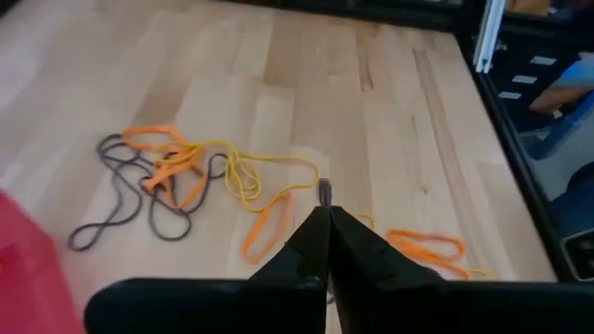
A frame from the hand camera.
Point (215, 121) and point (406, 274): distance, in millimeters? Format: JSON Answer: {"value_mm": 342}
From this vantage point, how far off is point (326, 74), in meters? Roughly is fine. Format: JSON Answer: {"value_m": 0.44}
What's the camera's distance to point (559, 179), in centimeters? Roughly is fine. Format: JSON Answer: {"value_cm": 109}
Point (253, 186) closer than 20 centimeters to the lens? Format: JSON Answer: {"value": false}
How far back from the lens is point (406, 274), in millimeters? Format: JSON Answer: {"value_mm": 61}
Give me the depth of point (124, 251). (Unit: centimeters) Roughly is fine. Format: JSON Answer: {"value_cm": 27}
